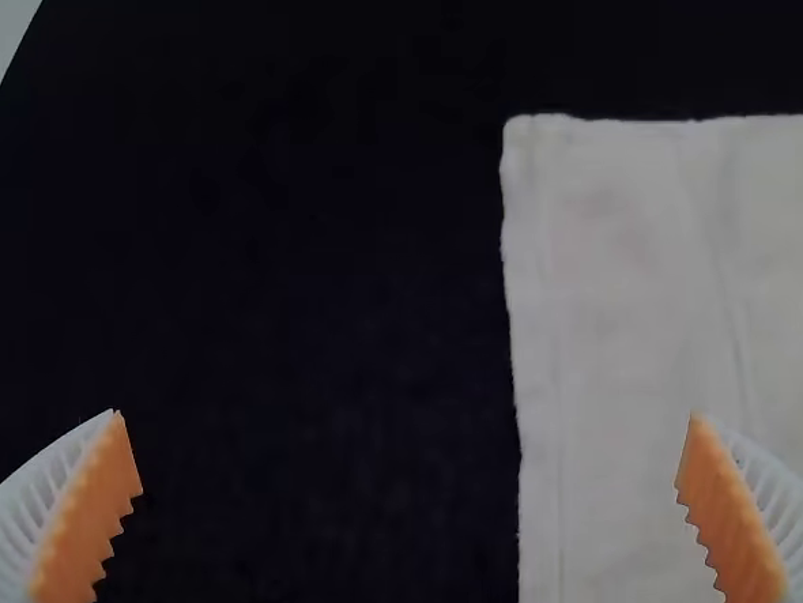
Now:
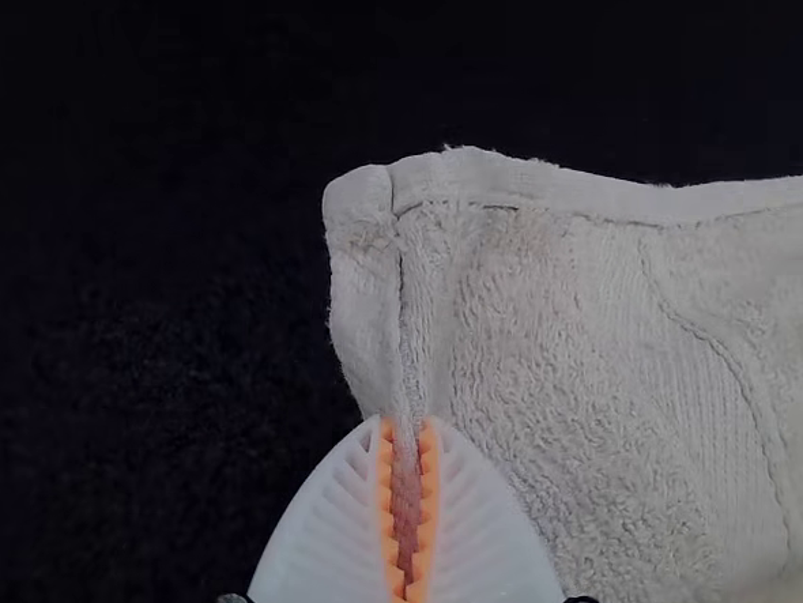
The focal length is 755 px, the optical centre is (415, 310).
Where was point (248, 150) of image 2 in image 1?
[450, 118]
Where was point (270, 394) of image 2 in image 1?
[450, 268]
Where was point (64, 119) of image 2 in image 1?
[314, 96]
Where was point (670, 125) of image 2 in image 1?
[772, 104]
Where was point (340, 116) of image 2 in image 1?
[518, 96]
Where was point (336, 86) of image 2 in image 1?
[516, 76]
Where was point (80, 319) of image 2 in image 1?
[322, 220]
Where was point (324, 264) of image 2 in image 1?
[498, 190]
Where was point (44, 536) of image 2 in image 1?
[273, 354]
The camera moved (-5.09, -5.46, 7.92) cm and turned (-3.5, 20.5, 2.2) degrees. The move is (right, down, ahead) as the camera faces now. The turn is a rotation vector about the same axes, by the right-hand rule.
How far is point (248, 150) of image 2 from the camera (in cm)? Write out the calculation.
In image 1: (450, 118)
Lens distortion: small
Corrected for the turn = (450, 118) rotated by (3.5, -20.5, -2.2) degrees = (161, 60)
Parallax in y = 60 - 150 = -90 px
Pixels from centre = 60 - 310 = -250 px
Depth = (focal length × move down - pixels from centre × move ahead) / parallax = (755 × (-5.46) - (-250) × 7.92) / (-90) = (-4122.3 - (-1980)) / (-90) = -2142.3 / (-90) = 23.8 cm
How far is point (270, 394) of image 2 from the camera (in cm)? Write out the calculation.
In image 1: (450, 268)
Lens distortion: small
Corrected for the turn = (450, 268) rotated by (3.5, -20.5, -2.2) degrees = (169, 222)
Parallax in y = 222 - 394 = -172 px
Pixels from centre = 222 - 310 = -88 px
Depth = (focal length × move down - pixels from centre × move ahead) / parallax = (755 × (-5.46) - (-88) × 7.92) / (-172) = (-4122.3 - (-696.96)) / (-172) = -3425.34 / (-172) = 19.9 cm
